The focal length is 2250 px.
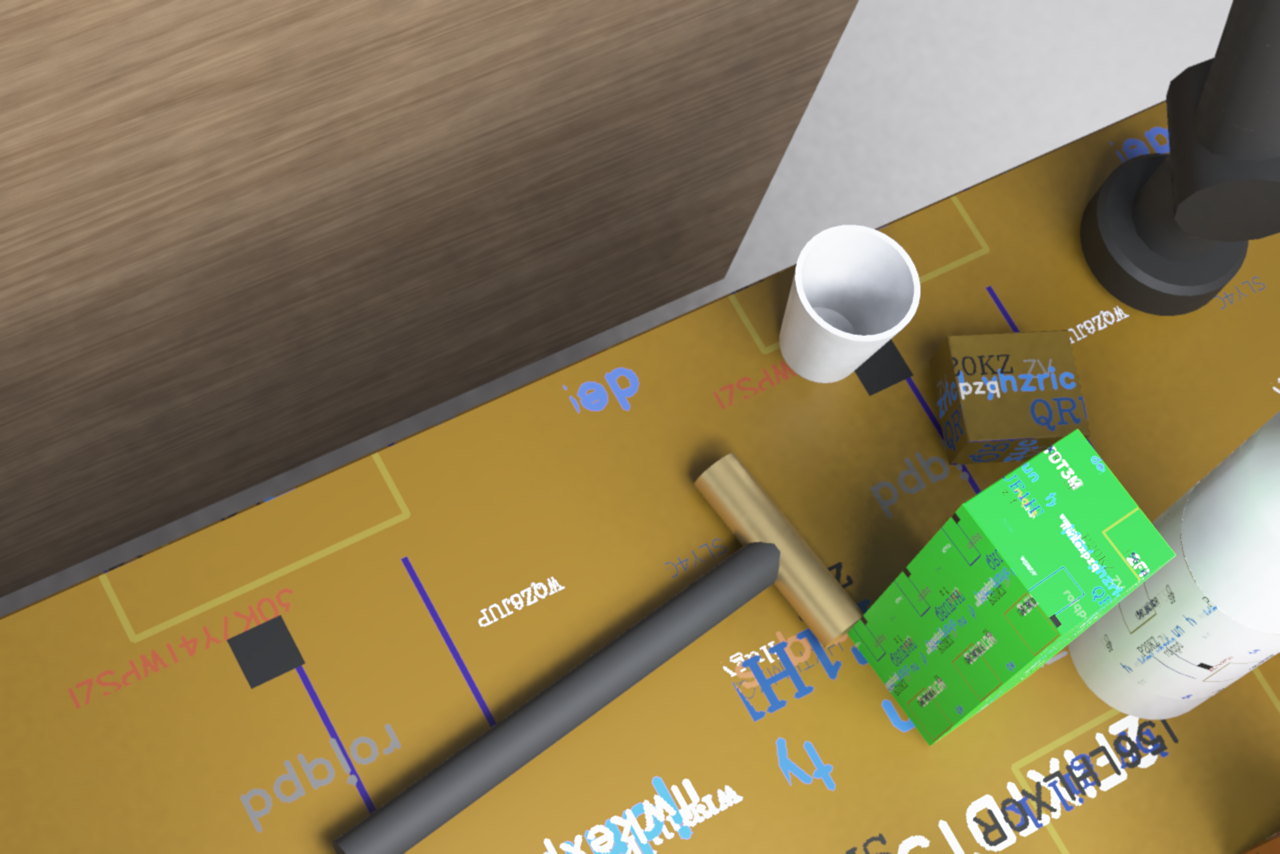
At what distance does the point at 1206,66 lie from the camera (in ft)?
3.89

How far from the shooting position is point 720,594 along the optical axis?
3.768ft

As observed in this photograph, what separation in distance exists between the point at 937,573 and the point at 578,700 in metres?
0.19

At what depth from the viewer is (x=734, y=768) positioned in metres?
1.14

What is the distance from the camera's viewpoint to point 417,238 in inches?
67.68

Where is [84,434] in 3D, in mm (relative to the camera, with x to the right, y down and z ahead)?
(-427, 6, 1726)

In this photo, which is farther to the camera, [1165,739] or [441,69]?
[441,69]

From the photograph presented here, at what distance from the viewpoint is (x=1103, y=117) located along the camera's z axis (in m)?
2.35

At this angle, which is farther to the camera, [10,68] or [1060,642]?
[10,68]

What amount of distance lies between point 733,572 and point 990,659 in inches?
6.18

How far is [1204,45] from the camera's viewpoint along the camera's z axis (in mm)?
2411

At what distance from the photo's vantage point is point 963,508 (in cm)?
100.2

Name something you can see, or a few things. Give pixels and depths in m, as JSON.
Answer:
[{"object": "hammer", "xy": [625, 660], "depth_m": 1.126}]

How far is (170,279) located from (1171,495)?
2.329ft

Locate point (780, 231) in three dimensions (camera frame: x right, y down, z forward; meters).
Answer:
(0.140, -0.194, 2.230)

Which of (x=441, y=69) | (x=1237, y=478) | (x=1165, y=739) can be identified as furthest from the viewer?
(x=441, y=69)

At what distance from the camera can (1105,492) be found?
1014 mm

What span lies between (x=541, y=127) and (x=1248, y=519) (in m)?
0.79
